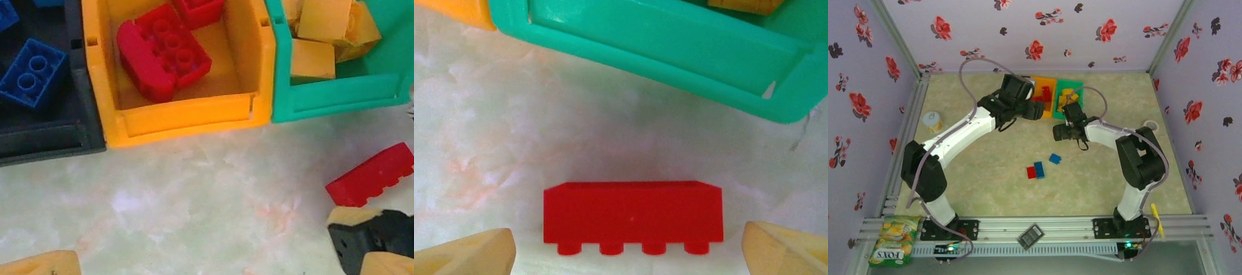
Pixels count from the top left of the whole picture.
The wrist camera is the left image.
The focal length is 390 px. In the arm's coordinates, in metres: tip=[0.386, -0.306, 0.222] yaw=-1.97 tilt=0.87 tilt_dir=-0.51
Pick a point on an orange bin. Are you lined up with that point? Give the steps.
Orange bin: at (186, 120)
Spot straight below the gripper: (183, 260)
Error right in the image ≈ -0.003 m
Error up in the image ≈ 0.093 m
Image right, in the arm's axes = (cos(yaw), sin(yaw)) = (cos(-1.97), sin(-1.97)) = (-0.389, -0.921)
Image up, in the arm's axes = (-sin(yaw), cos(yaw)) = (0.921, -0.389)
Move = error right × image right + error up × image up = -0.003 × (-0.389, -0.921) + 0.093 × (0.921, -0.389) = (0.087, -0.033) m
Goal = tip + move = (0.386, -0.306) + (0.087, -0.033) = (0.473, -0.339) m
Length of the move = √(0.087² + (-0.033)²) = 0.093 m
Lined up (within 0.02 m)? 0.093 ≥ 0.02, so no
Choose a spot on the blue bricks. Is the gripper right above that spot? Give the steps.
Blue bricks: at (27, 72)
Spot straight below the gripper: (183, 260)
Error right in the image ≈ -0.125 m
Error up in the image ≈ 0.133 m
Image right, in the arm's axes = (cos(yaw), sin(yaw)) = (cos(-1.97), sin(-1.97)) = (-0.389, -0.921)
Image up, in the arm's axes = (-sin(yaw), cos(yaw)) = (0.921, -0.389)
Move = error right × image right + error up × image up = -0.125 × (-0.389, -0.921) + 0.133 × (0.921, -0.389) = (0.171, 0.063) m
Goal = tip + move = (0.386, -0.306) + (0.171, 0.063) = (0.557, -0.243) m
Length of the move = √(0.171² + 0.063²) = 0.182 m
Lined up (within 0.02 m)? 0.182 ≥ 0.02, so no
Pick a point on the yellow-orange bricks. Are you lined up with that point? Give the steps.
Yellow-orange bricks: at (321, 16)
Spot straight below the gripper: (183, 260)
Error right in the image ≈ 0.095 m
Error up in the image ≈ 0.177 m
Image right, in the arm's axes = (cos(yaw), sin(yaw)) = (cos(-1.97), sin(-1.97)) = (-0.389, -0.921)
Image up, in the arm's axes = (-sin(yaw), cos(yaw)) = (0.921, -0.389)
Move = error right × image right + error up × image up = 0.095 × (-0.389, -0.921) + 0.177 × (0.921, -0.389) = (0.126, -0.156) m
Goal = tip + move = (0.386, -0.306) + (0.126, -0.156) = (0.512, -0.462) m
Length of the move = √(0.126² + (-0.156)²) = 0.201 m
Lined up (within 0.02 m)? 0.201 ≥ 0.02, so no
